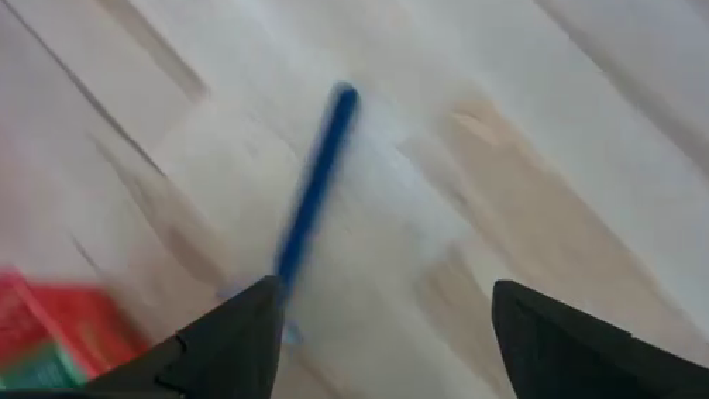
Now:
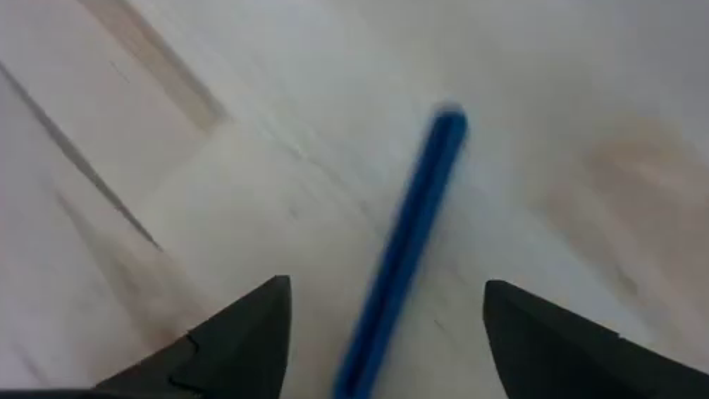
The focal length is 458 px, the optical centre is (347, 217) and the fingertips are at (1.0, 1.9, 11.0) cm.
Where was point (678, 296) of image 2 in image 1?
[491, 206]
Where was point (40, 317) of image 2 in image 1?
[85, 218]
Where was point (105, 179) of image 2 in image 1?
[128, 133]
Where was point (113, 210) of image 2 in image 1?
[137, 155]
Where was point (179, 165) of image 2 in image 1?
[177, 123]
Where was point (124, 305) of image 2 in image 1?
[146, 216]
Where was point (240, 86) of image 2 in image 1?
[215, 70]
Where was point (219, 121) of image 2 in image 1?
[202, 94]
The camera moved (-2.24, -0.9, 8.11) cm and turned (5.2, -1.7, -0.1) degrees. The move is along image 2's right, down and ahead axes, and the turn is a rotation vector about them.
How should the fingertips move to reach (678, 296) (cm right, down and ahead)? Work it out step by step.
Same point in image 1: (491, 206)
Lens distortion: small
Corrected for the turn = (491, 206) rotated by (-5.2, 1.7, 0.1) degrees = (506, 248)
Shift in x = 506 − 678 = -172 px
Pixels from centre = 506 − 347 = 159 px
Depth = (focal length × move right − pixels from centre × move ahead) / shift = (458 × (-2.24) − 159 × 8.11) / (-172) = (-1025.92 − 1289.49) / (-172) = -2315.41 / (-172) = 13.5 cm
Right of the camera ≈ 9.9 cm
Down from the camera ≈ 2.4 cm
Offset = (right, down, depth) − fingertips = (9.9, 2.4, 13.5) − (1.0, 1.9, 11.0) = (8.9, 0.5, 2.5) cm
Would the fingertips close on that exact spot? no
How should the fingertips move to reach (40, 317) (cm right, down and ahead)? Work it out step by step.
Same point in image 1: (85, 218)
Lens distortion: small
Corrected for the turn = (85, 218) rotated by (-5.2, 1.7, 0.1) degrees = (102, 259)
Shift in x = 102 − 40 = 62 px
Pixels from centre = 102 − 347 = -245 px
Depth = (focal length × move right − pixels from centre × move ahead) / shift = (458 × (-2.24) − (-245) × 8.11) / 62 = (-1025.92 − (-1986.95)) / 62 = 961.03 / 62 = 15.5 cm
Right of the camera ≈ -10.6 cm
Down from the camera ≈ 3.4 cm
Offset = (right, down, depth) − fingertips = (-10.6, 3.4, 15.5) − (1.0, 1.9, 11.0) = (-11.6, 1.5, 4.5) cm
Would the fingertips close on that exact spot? no
